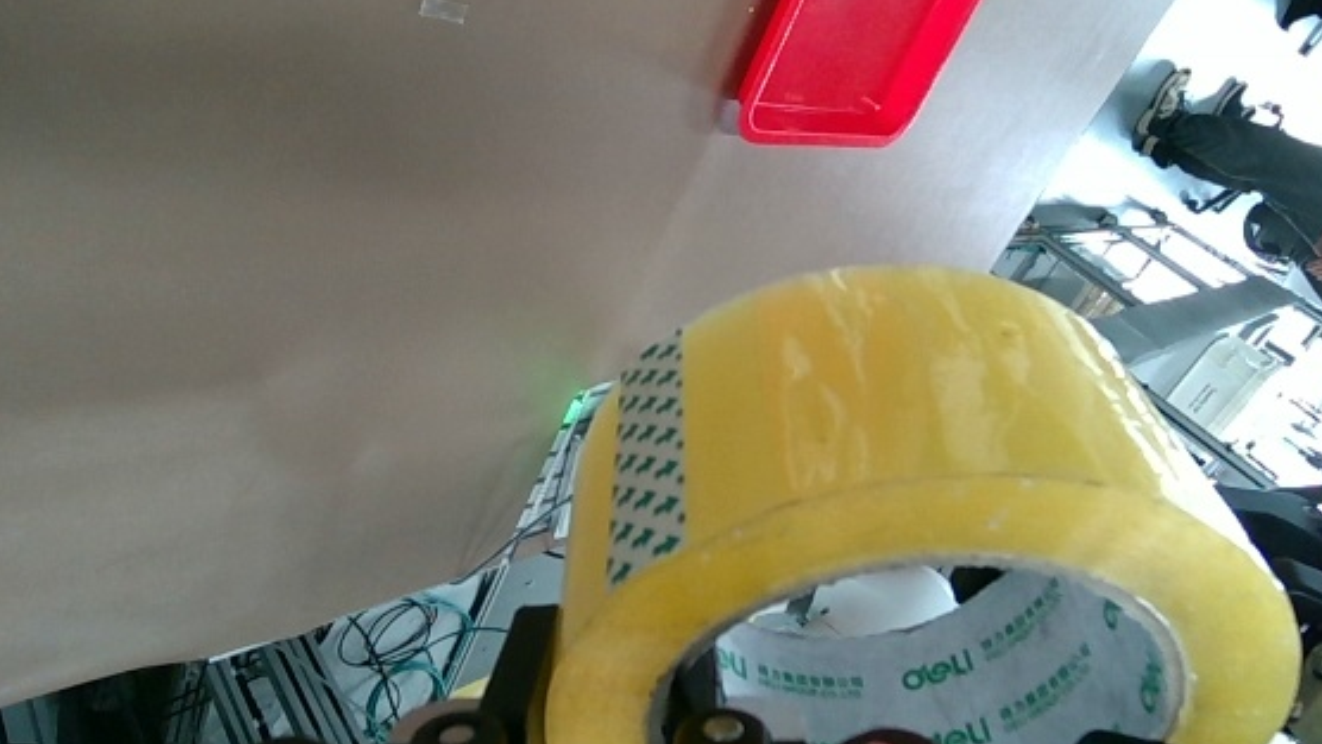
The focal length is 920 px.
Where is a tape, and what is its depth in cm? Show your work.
Pixel: (864, 419)
Edge pixels: (565, 598), (1209, 486)
Size in pixels = sqrt((1209 - 565)^2 + (598 - 486)^2) = 654 px
Actual size: about 8.9 cm
Depth = focal length * actual size / size in pixels = 920 * 8.9 / 654 = 12.5 cm
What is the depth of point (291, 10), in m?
0.512
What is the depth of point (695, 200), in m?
0.862
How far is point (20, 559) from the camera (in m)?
0.630
